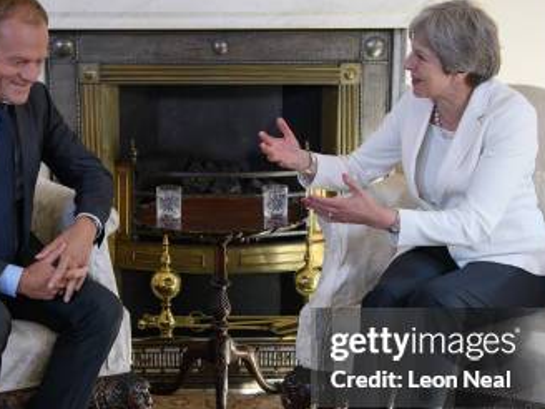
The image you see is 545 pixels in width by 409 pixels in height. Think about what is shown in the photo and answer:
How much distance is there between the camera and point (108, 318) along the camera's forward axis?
2.32m

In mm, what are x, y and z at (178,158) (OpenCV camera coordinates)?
(-346, -168, 3993)

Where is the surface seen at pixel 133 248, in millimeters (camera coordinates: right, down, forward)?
(-485, 154, 3775)

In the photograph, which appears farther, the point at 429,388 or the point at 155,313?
the point at 155,313

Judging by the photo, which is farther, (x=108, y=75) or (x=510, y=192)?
(x=108, y=75)

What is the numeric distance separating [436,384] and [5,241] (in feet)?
3.18

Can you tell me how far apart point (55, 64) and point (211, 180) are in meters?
0.68

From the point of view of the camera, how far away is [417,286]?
234 centimetres

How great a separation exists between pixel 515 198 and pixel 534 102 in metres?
0.53

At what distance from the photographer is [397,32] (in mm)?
3669

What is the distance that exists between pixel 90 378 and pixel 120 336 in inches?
6.1

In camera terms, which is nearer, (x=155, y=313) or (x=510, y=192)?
(x=510, y=192)

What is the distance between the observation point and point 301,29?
3621 millimetres

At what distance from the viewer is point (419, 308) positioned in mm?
2295

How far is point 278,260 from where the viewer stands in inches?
147

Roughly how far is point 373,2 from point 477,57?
1.33 meters

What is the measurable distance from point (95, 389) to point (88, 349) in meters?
0.16

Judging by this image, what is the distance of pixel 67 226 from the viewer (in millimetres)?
2569

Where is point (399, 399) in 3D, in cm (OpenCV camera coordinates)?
(26, 40, 220)

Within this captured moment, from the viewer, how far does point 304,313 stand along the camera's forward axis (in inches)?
97.1

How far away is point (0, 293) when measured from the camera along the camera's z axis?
2.29 meters
